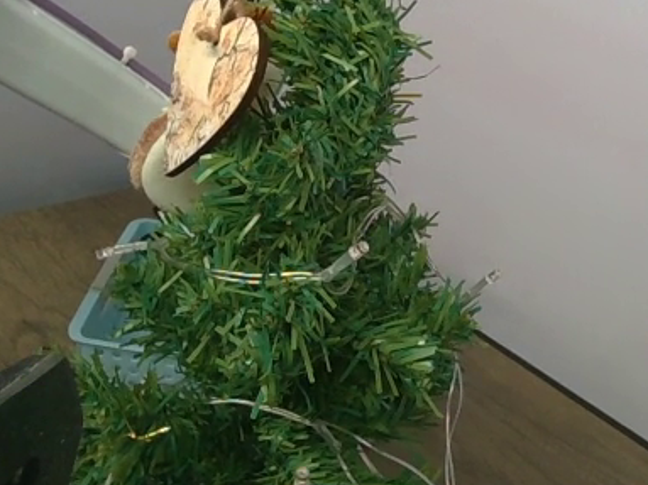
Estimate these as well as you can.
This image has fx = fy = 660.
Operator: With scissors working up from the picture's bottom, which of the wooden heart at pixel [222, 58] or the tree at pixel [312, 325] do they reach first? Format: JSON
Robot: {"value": "the tree"}
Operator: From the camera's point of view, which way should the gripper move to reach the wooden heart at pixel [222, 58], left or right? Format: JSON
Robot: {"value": "left"}
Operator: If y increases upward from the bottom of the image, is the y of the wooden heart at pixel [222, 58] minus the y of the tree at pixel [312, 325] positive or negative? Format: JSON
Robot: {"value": "positive"}
